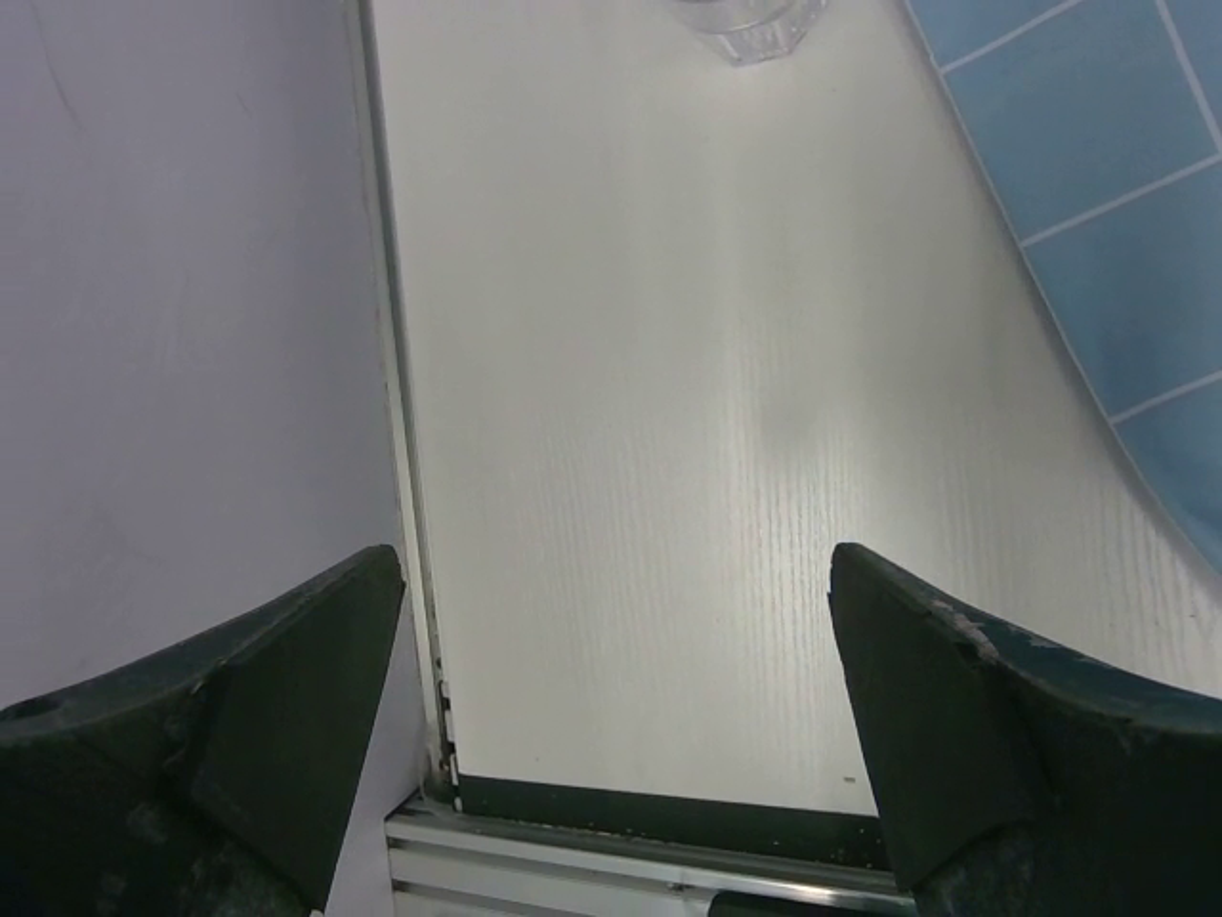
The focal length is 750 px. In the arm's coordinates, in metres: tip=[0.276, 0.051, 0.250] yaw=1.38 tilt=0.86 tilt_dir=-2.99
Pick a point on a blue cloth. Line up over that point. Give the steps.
Blue cloth: pixel (1089, 100)
Spot straight below the gripper: (790, 456)
Gap right in the image ≈ 0.124 m
Gap up in the image ≈ 0.151 m
Image right, in the arm's axes = (cos(yaw), sin(yaw)) = (cos(1.38), sin(1.38)) = (0.190, 0.982)
Image up, in the arm's axes = (-sin(yaw), cos(yaw)) = (-0.982, 0.190)
Move = gap right × image right + gap up × image up = 0.124 × (0.190, 0.982) + 0.151 × (-0.982, 0.190) = (-0.125, 0.150) m
Target = tip + move = (0.276, 0.051) + (-0.125, 0.150) = (0.151, 0.201) m
Distance to move = √((-0.125)² + 0.150²) = 0.195 m
Already lined up (within 0.02 m)? 0.195 ≥ 0.02, so no
